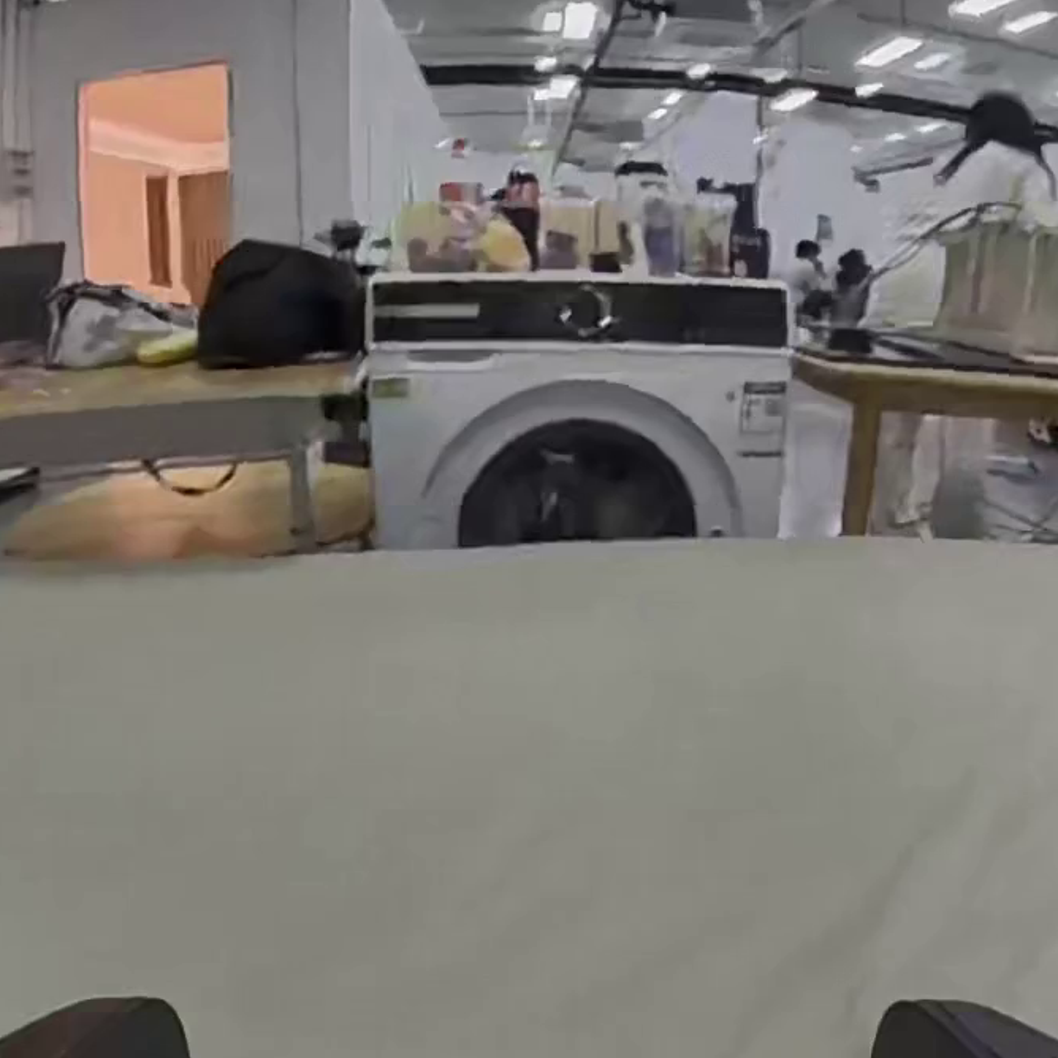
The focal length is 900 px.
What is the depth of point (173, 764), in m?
0.510
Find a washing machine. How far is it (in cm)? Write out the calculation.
Location: (532, 407)
Opposite edges: (370, 411), (785, 407)
Apparent size = sqrt((785 - 370)^2 + (411 - 407)^2) = 415 px
Physical size ≈ 57.4 cm
Distance = focal length * physical size / apparent size = 900 * 57.4 / 415 = 124.5 cm
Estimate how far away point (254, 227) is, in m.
5.570
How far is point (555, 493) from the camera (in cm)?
127.8
